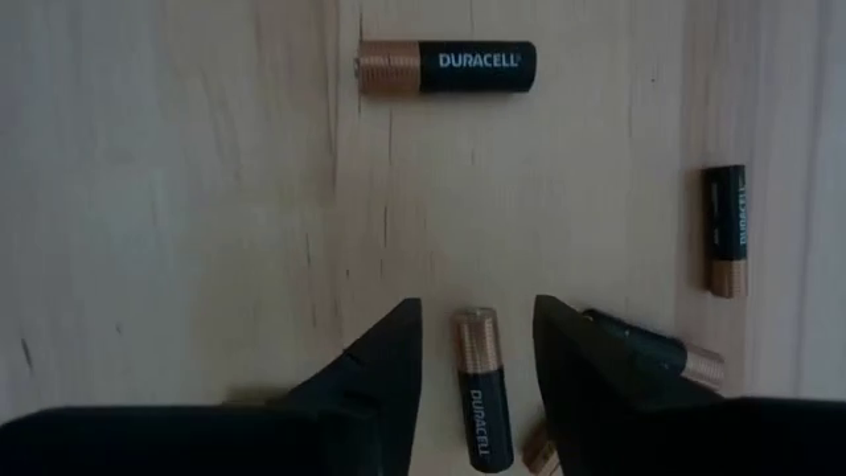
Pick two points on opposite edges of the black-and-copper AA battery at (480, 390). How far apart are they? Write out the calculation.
True size: about 1.3 cm
Opposite edges: (461, 393), (503, 388)
Size in pixels = sqrt((503 - 461)^2 + (393 - 388)^2) = 42 px
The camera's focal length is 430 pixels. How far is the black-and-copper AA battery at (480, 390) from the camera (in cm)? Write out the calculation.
Distance = focal length * true size / size in pixels = 430 * 1.3 / 42 = 13.3 cm
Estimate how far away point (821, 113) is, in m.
0.145
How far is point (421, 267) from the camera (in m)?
0.131
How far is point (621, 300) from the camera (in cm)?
14.1
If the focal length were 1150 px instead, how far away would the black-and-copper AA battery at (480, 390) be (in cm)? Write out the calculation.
Distance = focal length * true size / size in pixels = 1150 * 1.3 / 42 = 35.6 cm
